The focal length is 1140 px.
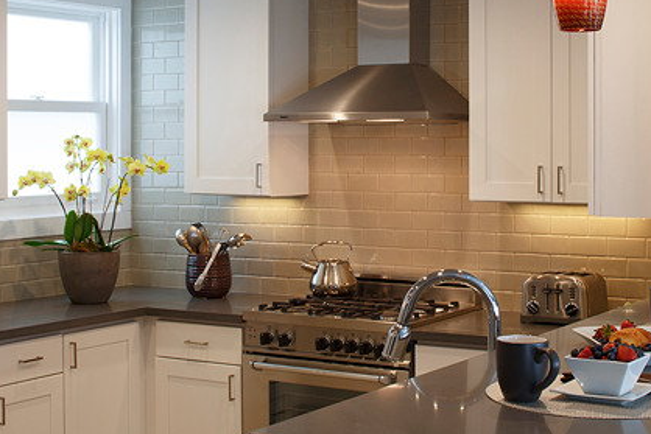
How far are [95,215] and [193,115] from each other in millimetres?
837

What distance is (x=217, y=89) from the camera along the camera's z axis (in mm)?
5299

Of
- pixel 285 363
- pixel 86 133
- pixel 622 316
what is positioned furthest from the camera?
pixel 86 133

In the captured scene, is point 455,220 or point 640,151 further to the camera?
point 455,220

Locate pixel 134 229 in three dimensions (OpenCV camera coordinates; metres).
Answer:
(-1.00, 0.07, 5.97)

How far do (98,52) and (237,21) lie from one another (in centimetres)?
93

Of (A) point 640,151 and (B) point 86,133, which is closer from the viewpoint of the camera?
(A) point 640,151

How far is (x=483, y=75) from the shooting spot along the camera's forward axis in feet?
15.3

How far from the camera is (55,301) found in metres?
5.37

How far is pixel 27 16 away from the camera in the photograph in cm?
544

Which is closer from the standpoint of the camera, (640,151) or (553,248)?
(640,151)

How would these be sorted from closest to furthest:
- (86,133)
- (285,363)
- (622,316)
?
(622,316) → (285,363) → (86,133)

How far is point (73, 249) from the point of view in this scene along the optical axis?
5.22 m

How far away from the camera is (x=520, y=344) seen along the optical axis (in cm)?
208

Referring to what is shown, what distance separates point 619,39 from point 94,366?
2.55 metres

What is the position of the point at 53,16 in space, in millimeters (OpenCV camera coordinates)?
(-1311, -969, 5546)

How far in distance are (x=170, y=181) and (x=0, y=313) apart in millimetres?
1249

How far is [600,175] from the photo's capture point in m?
4.14

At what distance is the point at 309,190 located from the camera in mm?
5477

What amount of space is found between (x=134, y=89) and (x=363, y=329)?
208 cm

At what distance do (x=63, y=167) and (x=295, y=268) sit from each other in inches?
48.9

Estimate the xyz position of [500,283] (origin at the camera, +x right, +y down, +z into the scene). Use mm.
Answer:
(771, 295, 4990)

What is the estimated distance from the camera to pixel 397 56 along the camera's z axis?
16.4ft
